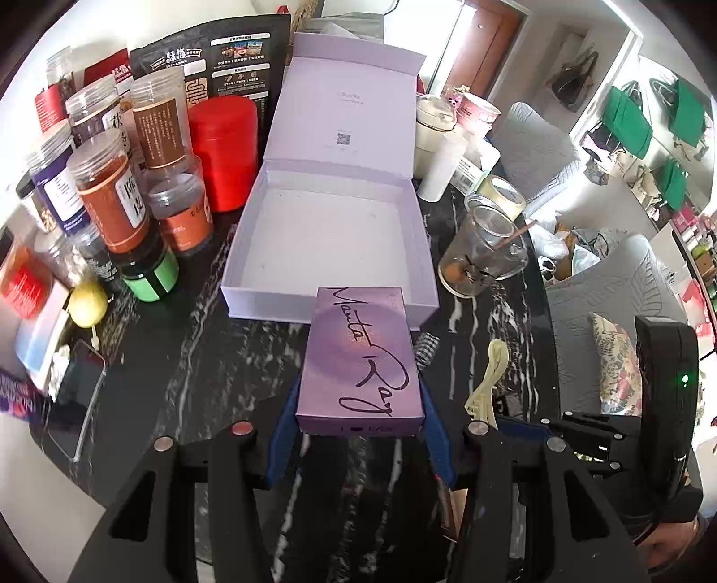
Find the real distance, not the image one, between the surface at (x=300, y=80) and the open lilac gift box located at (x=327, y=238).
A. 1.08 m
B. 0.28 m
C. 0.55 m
B
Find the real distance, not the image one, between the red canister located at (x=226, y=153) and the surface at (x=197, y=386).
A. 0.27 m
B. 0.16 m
A
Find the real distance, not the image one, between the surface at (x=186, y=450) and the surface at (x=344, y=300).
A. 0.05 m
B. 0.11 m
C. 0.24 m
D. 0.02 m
B
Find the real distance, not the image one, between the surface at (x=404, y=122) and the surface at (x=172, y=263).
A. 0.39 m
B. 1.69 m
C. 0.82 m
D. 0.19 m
A
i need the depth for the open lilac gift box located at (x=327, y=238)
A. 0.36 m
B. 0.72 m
A
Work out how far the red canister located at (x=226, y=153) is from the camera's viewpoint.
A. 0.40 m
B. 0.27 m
B
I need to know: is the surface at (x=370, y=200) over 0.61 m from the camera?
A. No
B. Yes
A
